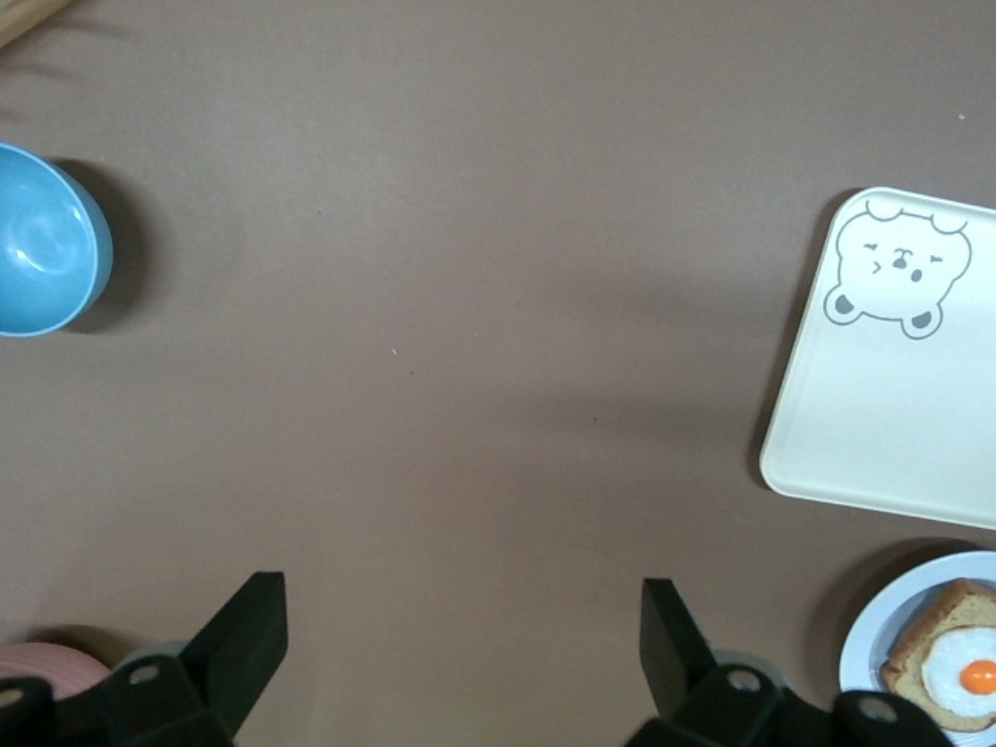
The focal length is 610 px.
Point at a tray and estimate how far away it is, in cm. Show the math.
Position in the image: (883, 420)
Edges: (875, 510), (925, 196)
Span in pixels = √((925 − 875)² + (510 − 196)²) = 318 px
Physical span ≈ 27.2 cm
Depth = focal length × physical span ÷ span in pixels = 610 × 27.2 ÷ 318 = 52.2 cm
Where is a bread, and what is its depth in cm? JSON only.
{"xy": [967, 603], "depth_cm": 52.6}
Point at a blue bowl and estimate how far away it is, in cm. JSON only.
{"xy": [56, 252], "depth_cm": 46.8}
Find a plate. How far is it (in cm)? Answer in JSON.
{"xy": [880, 623], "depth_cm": 54.6}
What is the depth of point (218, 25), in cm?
44.2
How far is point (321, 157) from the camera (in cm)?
46.6
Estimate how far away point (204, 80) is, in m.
0.450
